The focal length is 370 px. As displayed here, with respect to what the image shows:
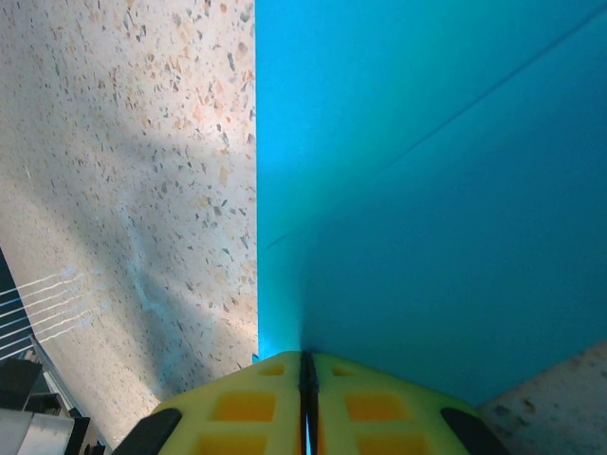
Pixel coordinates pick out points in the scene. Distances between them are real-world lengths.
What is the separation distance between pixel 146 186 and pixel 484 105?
11.2 cm

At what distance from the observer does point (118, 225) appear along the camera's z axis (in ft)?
0.526

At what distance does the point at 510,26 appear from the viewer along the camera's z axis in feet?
0.146

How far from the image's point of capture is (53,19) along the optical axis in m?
0.139

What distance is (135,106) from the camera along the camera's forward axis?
4.58 inches

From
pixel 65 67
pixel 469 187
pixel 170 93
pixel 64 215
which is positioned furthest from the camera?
pixel 64 215

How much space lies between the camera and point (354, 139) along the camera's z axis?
65mm

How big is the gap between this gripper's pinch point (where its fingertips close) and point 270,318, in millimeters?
16

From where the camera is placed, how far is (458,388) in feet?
0.213

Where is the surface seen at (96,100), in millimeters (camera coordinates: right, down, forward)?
(-77, -48, 136)

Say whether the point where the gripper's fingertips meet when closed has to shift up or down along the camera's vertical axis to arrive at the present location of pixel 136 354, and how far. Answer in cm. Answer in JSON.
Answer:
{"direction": "down", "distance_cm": 3.4}

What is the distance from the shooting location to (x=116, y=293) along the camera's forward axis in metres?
0.195

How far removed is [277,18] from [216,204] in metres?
0.050

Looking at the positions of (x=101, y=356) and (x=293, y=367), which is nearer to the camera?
(x=293, y=367)

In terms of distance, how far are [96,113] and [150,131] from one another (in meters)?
0.042

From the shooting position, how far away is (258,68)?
0.074 m

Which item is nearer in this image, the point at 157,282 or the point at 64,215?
the point at 157,282

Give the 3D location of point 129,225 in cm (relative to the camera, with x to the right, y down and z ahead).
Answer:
(-7.2, -0.3, 15.2)

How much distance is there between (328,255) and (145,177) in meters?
0.082

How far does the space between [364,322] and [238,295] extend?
46 mm

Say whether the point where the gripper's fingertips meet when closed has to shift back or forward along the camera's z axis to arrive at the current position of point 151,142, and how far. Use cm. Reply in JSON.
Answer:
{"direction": "forward", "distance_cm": 2.3}

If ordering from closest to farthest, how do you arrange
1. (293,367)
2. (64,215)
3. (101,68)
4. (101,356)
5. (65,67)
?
(293,367) < (101,68) < (65,67) < (64,215) < (101,356)

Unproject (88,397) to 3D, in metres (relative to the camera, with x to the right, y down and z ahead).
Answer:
(-0.229, 0.176, 0.389)

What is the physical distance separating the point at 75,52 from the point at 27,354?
2.297ft

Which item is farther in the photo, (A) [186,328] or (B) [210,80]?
(A) [186,328]

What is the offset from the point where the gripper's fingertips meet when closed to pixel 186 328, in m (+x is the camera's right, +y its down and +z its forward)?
(-0.047, 0.003, 0.051)

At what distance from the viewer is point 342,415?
0.061 m
